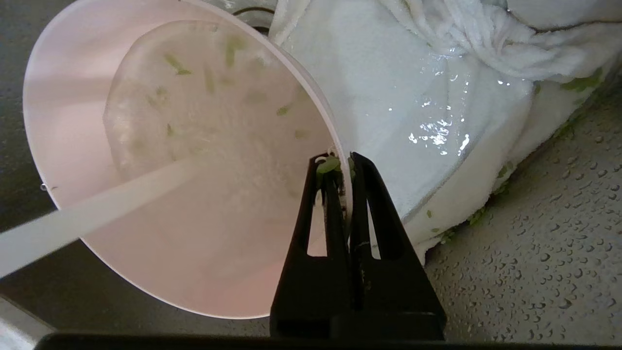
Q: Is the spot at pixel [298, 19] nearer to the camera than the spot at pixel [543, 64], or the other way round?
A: spot at pixel [543, 64]
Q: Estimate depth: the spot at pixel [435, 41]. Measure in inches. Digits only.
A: 10.1
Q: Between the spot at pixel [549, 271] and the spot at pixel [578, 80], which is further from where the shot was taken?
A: spot at pixel [578, 80]
